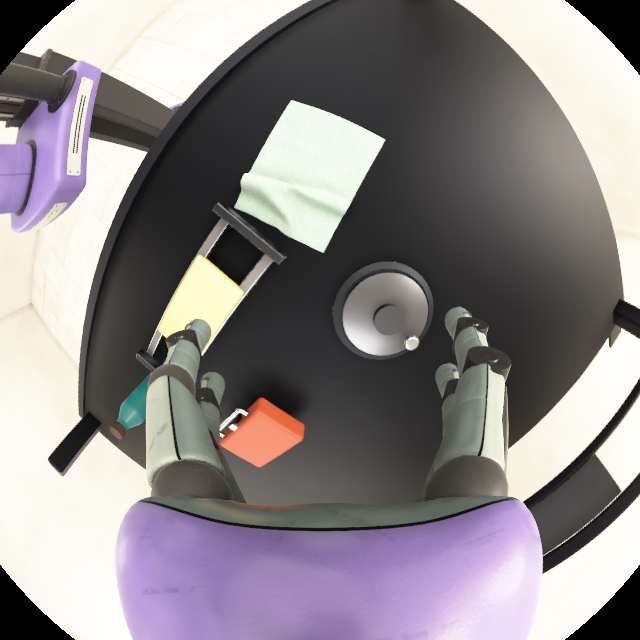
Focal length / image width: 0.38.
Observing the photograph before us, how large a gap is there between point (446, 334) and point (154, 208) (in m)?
0.572

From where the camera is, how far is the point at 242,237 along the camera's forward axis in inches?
13.73

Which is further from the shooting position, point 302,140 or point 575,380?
point 575,380

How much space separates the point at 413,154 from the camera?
0.956 ft

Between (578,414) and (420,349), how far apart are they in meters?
1.370

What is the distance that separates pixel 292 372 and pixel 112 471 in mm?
2116

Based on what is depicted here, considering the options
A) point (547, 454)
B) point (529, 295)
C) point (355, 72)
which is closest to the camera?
point (355, 72)

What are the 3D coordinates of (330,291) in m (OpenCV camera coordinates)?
(0.016, -0.045, 0.378)

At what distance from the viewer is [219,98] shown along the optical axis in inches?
10.05

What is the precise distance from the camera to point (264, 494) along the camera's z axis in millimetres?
627

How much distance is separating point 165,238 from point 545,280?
746mm

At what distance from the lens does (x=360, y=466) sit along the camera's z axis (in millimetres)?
547

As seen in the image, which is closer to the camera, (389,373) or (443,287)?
(443,287)

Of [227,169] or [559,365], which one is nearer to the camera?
[227,169]

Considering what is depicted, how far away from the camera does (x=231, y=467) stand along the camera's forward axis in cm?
57.3

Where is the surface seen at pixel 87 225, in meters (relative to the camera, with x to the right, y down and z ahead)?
(-1.589, -0.646, 1.022)

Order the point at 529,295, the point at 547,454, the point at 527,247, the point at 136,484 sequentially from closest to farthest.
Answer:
the point at 527,247 → the point at 529,295 → the point at 547,454 → the point at 136,484

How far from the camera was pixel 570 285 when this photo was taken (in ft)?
1.142

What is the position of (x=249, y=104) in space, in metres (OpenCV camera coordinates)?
(-0.111, -0.339, 0.264)

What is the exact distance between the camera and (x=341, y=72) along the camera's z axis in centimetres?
23.9

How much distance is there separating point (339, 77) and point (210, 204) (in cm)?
29.6

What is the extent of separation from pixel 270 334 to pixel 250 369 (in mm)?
87

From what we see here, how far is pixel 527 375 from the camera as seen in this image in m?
0.438
